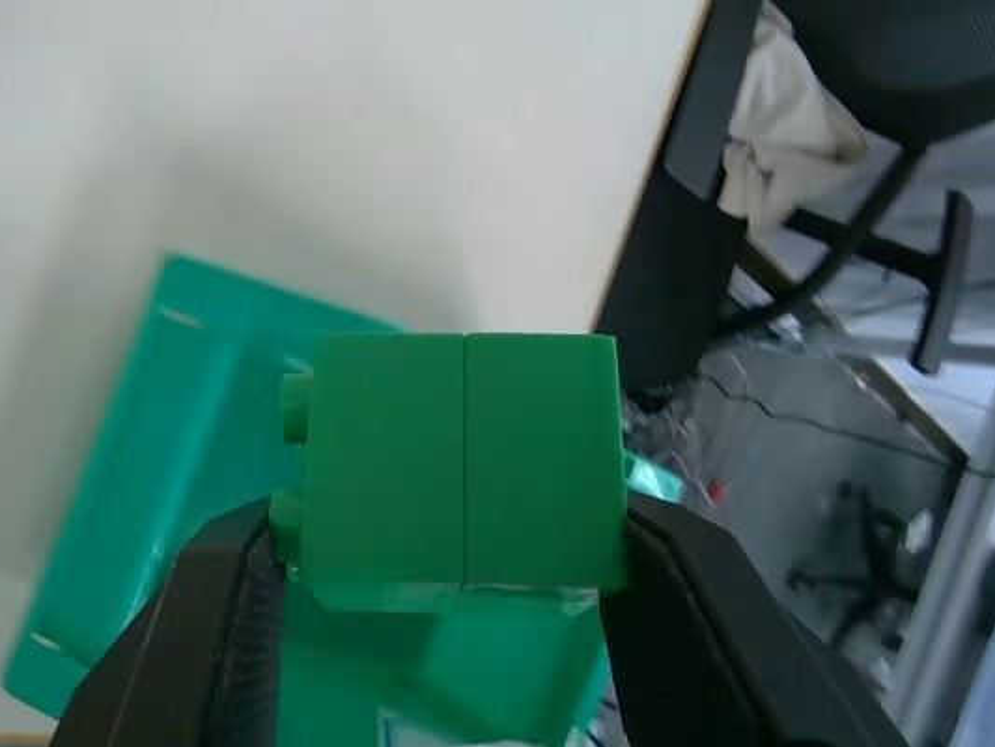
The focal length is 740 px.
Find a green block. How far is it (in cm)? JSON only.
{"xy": [546, 493], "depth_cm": 8.9}
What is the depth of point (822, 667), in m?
0.063
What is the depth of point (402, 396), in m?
0.094
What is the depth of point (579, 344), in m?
0.097
